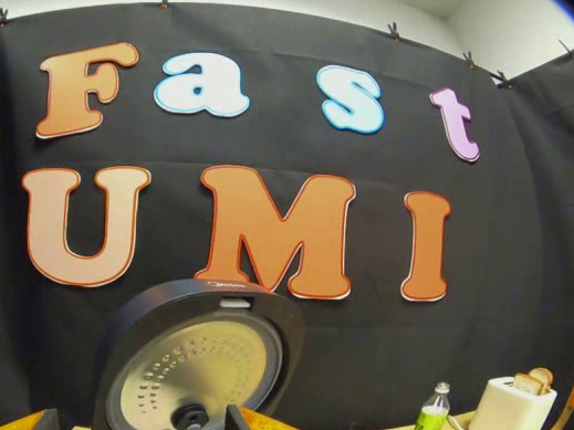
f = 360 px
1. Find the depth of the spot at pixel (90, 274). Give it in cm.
Estimated at 67.6 cm.
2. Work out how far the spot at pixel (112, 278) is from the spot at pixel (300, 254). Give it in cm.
That's roughly 42.3 cm.
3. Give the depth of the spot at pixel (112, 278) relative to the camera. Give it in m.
That's 0.685 m.
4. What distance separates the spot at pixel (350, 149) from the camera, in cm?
88.5 cm from the camera.
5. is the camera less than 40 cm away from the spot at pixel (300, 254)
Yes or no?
no
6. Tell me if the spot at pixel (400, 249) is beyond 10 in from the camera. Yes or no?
yes
